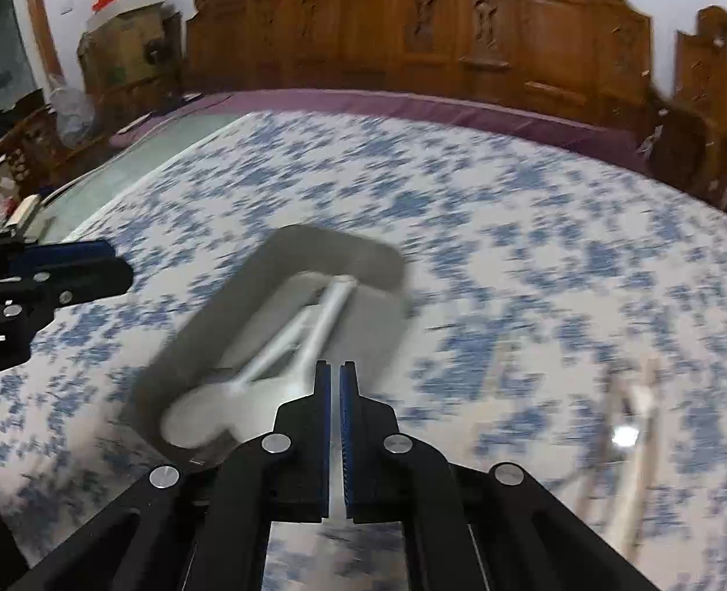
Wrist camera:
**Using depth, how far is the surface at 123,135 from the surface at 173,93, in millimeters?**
503 mm.

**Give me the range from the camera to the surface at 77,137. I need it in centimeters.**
120.1 cm.

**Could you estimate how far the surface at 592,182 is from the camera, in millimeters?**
432 mm.

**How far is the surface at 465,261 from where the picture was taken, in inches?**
13.0 in.

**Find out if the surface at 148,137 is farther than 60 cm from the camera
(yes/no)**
Yes.

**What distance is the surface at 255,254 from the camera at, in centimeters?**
27.6 cm.

